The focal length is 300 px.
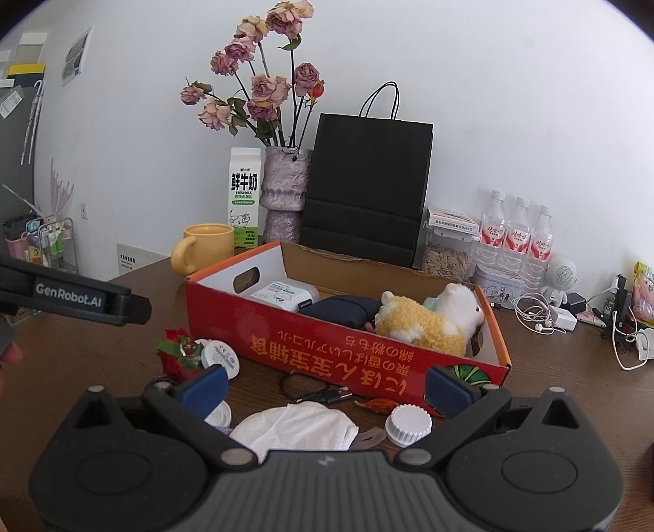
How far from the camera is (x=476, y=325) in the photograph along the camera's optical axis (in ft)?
1.05

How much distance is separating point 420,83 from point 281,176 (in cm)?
40.4

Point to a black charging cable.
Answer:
[317,393]

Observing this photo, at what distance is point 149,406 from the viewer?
7.3 cm

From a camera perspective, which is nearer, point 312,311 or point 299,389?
point 299,389

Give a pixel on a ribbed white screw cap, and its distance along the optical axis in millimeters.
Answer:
(409, 423), 230 millimeters

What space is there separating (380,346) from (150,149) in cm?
114.0

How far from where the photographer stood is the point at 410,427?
22.7 cm

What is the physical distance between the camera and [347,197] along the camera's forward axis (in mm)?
621

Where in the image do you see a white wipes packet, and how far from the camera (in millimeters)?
(286, 295), 365 millimeters

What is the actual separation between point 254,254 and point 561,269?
635mm

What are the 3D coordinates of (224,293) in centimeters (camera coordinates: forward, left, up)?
(28.2, 10.0, 0.2)

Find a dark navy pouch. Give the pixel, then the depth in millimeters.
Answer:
(343,311), 337 millimeters

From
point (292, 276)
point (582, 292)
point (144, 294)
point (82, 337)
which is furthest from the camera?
point (582, 292)

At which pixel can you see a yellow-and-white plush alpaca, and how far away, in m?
(429, 318), 0.294 m

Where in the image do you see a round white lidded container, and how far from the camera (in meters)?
(221, 355), 0.274 meters

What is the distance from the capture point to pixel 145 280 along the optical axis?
46.1cm

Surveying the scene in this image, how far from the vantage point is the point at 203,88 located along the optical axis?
578 millimetres

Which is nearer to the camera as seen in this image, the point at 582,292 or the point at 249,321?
the point at 249,321

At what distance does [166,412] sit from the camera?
0.228 feet

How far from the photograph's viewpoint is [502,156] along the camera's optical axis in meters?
0.56

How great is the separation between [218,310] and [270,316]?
0.06 metres

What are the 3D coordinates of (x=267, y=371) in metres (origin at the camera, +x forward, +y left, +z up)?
(0.297, 0.061, -0.076)
